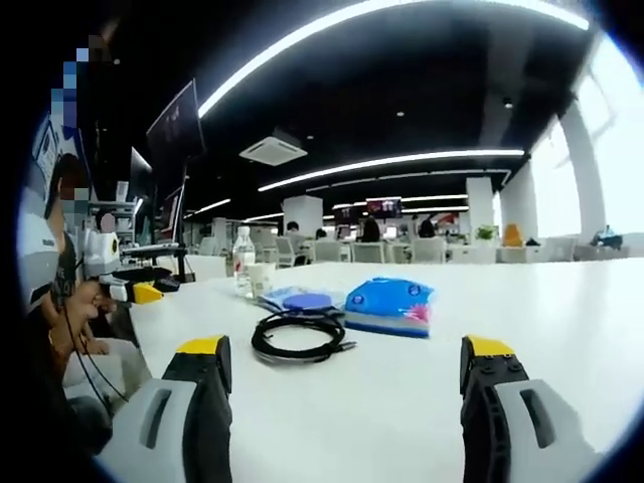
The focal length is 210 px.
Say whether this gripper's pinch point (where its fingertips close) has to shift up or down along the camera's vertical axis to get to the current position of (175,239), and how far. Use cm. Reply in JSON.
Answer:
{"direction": "up", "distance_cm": 7.6}

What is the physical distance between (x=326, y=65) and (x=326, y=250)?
8.567 feet

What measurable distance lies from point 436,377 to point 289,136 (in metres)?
3.617

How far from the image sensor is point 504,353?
0.222 ft

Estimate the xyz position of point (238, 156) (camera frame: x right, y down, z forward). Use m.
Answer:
(-1.937, -1.702, 3.527)

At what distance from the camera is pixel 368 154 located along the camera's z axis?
386.4cm

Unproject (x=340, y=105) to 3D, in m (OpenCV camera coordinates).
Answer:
(0.015, -1.911, 2.467)

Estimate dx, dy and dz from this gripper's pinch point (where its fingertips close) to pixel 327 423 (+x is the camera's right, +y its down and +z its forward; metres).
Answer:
(-0.020, 0.080, -0.008)

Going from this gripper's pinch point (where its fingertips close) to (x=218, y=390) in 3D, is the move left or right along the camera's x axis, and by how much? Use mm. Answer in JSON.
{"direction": "left", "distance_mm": 61}

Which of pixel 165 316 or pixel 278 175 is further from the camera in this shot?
pixel 278 175

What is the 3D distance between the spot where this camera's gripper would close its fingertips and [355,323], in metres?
0.201

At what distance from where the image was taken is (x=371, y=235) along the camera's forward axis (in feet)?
9.758

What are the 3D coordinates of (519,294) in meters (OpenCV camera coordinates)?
(0.443, 0.122, 0.373)

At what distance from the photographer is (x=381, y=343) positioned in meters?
0.261

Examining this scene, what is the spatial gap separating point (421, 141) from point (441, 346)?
390.3cm

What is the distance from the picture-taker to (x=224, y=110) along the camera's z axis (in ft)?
7.295

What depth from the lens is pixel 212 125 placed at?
2472mm

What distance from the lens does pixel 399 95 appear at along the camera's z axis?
2.208 metres

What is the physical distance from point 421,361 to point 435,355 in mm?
22

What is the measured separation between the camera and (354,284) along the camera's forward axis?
0.670 meters

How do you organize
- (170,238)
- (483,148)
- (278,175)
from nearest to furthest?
(170,238) → (483,148) → (278,175)

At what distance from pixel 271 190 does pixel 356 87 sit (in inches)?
130.74

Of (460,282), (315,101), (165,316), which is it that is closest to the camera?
(165,316)

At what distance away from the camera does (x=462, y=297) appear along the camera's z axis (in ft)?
1.426

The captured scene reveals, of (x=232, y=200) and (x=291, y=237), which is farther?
(x=232, y=200)

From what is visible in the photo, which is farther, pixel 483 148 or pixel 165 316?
pixel 483 148

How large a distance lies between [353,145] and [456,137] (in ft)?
6.200
